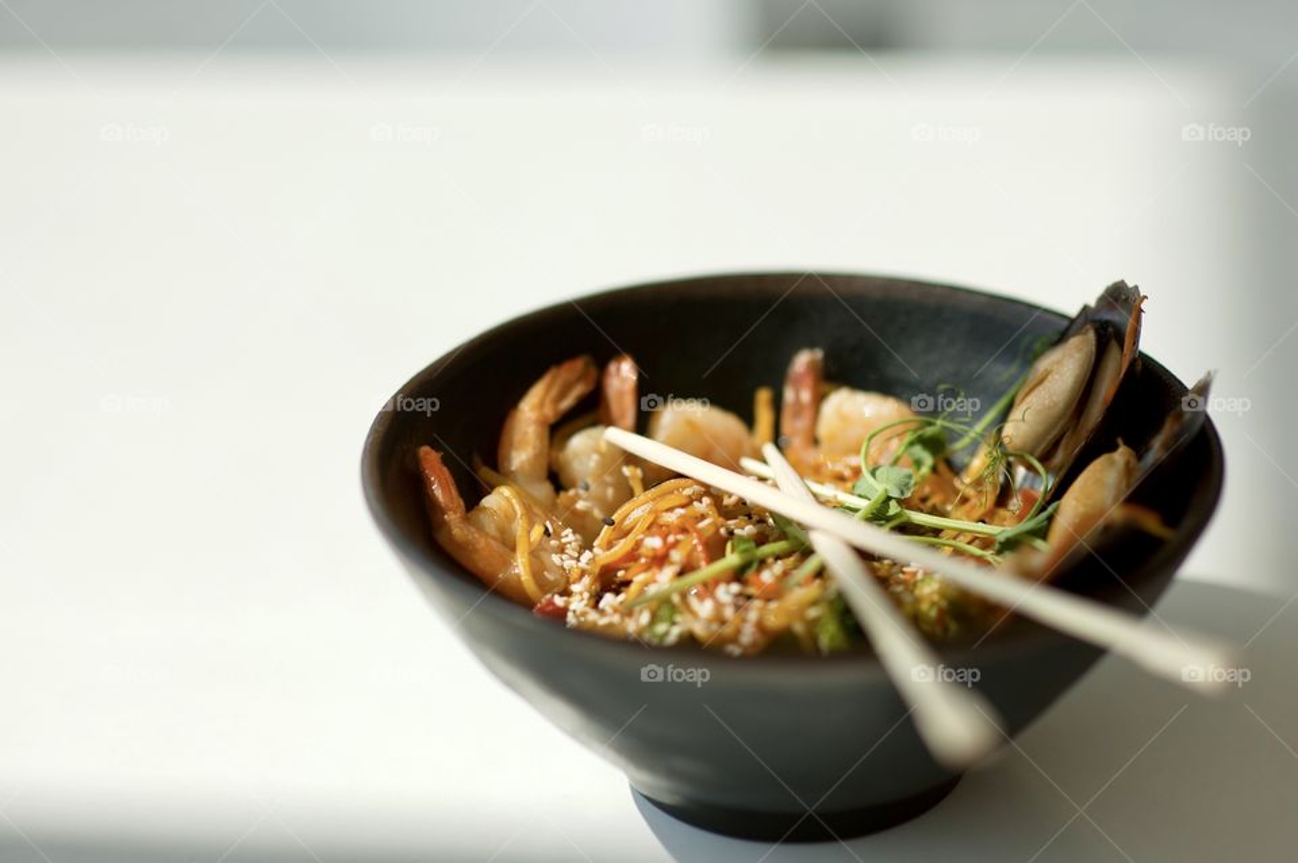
Guess how far the bowl rim is from the lens. Roughly 41.6cm from the viewpoint.
Guess how far the wooden chopstick at 972,579 is from the lens. Roughly 43.1cm from the viewpoint.
Guess how far point 582,471 is from the lens. Roughly 56.3cm from the viewpoint.
Guess how far point 753,390 is from the lens. Roughly 59.8cm from the viewpoint.
Guess how far point 688,294 is from the lens. Roughly 58.2cm from the viewpoint.
Guess how far point 507,369 is from the lens. Roughly 55.9cm from the viewpoint.
